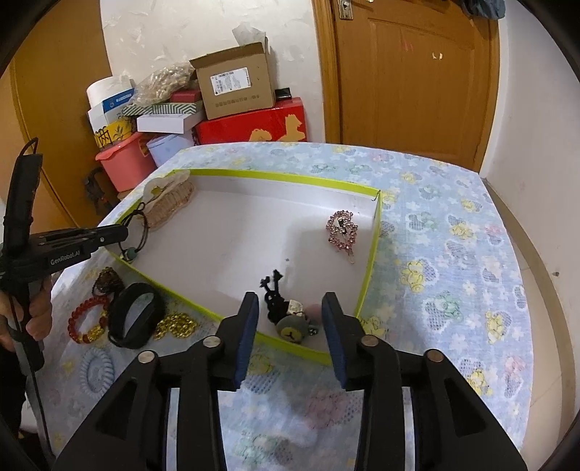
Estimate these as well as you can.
What distance separates the table at (x=453, y=232) from the camera?
Close to 18cm.

Find how much deeper the pink rhinestone clip at (x=342, y=228) is than the black clip at (x=272, y=294) in this image.
The gap is 4cm.

Can you tell me whether the surface at (x=320, y=358) or the brown door at (x=409, y=76) is closer to the camera?
The surface at (x=320, y=358) is nearer.

Which is at a greater distance from the camera, the surface at (x=135, y=198) or the bear charm at (x=290, y=328)?
It would be the surface at (x=135, y=198).

Work out how far the black clip at (x=272, y=294) is from the bear charm at (x=290, y=328).
Looks like 3cm.

